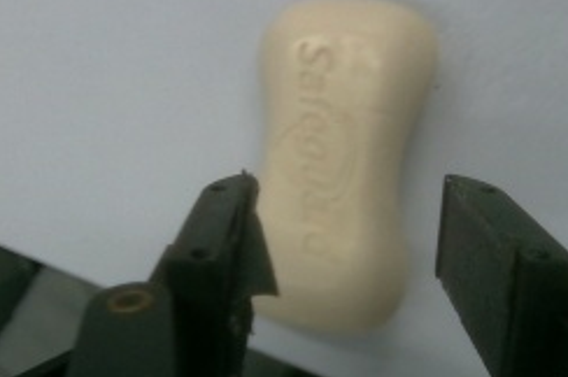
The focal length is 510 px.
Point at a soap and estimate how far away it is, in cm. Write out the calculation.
Position in the image: (345, 168)
Edge pixels: (263, 162), (402, 166)
Apparent span = sqrt((402 - 263)^2 + (166 - 162)^2) = 139 px
True span ≈ 4.2 cm
Distance = focal length * true span / apparent span = 510 * 4.2 / 139 = 15.4 cm
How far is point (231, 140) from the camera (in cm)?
18.3
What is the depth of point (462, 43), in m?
0.162
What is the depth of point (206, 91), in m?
0.184
